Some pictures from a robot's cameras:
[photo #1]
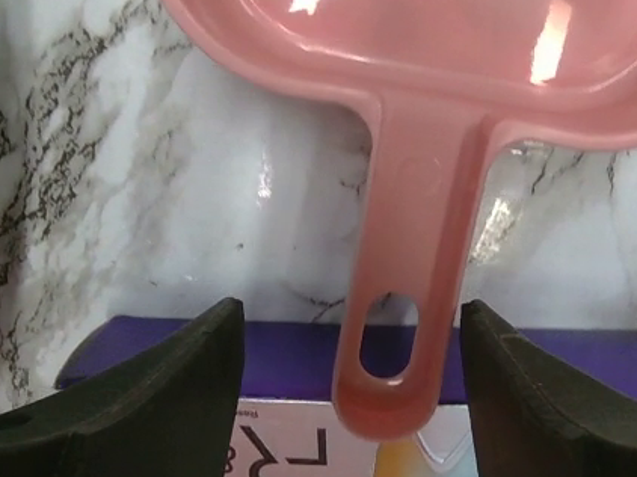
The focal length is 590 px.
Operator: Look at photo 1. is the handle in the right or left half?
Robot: Right.
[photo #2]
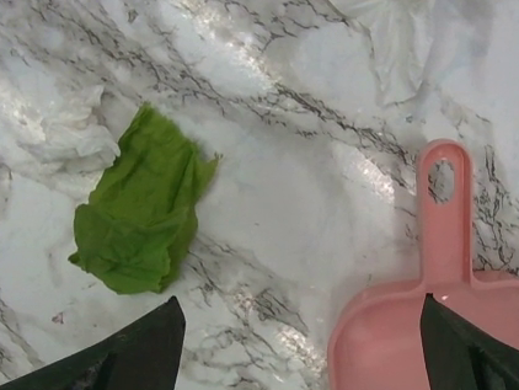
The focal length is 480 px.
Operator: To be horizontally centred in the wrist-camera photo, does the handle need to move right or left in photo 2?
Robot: Left.
